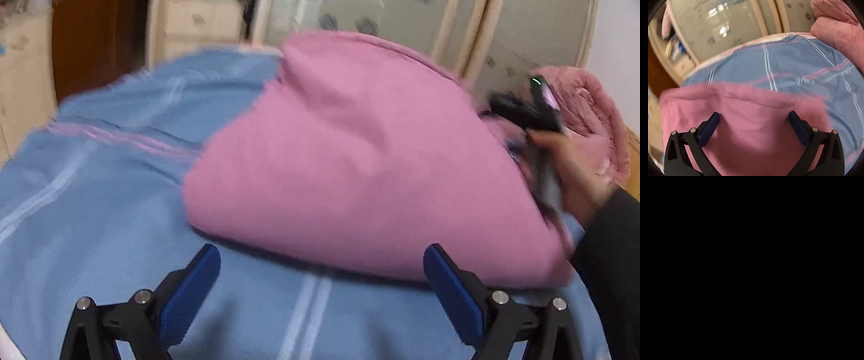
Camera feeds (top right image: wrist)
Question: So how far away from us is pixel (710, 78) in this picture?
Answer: roughly 41.4 cm

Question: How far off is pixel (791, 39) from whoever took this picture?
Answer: roughly 47.4 cm

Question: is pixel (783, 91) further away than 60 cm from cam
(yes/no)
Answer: no

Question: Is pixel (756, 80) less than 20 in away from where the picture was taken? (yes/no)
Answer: yes

